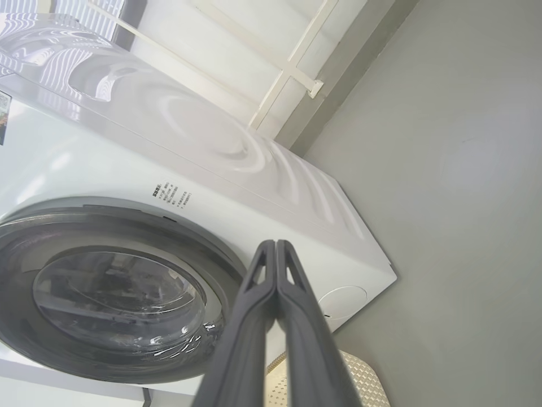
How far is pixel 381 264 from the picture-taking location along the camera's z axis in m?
0.504

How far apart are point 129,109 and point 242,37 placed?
0.704 metres

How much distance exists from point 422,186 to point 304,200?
0.264 m

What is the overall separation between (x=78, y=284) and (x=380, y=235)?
61.1 centimetres

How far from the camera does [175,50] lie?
957mm

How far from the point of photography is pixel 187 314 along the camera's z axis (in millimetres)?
561

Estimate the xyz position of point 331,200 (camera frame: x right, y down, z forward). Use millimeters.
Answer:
(133, -5, 618)

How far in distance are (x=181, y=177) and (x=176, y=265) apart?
13.1cm

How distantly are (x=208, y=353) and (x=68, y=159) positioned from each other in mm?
409

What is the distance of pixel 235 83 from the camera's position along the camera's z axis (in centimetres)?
104.5

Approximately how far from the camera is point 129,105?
392mm

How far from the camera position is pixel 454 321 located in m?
0.417

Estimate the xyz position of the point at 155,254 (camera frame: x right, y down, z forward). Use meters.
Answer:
(-0.159, 0.070, 0.373)

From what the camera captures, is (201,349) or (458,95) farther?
(458,95)

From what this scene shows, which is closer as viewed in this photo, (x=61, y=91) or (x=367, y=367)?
(x=61, y=91)

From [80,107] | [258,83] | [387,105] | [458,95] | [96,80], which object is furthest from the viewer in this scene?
[258,83]

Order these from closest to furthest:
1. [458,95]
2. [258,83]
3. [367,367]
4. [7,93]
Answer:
[7,93]
[367,367]
[458,95]
[258,83]

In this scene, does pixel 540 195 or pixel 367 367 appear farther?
pixel 367 367

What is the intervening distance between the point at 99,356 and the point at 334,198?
1.936ft

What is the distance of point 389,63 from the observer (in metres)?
0.884

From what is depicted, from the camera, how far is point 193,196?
14.08 inches

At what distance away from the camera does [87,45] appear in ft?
1.521

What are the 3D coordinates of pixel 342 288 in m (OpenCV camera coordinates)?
(0.128, 0.153, 0.497)
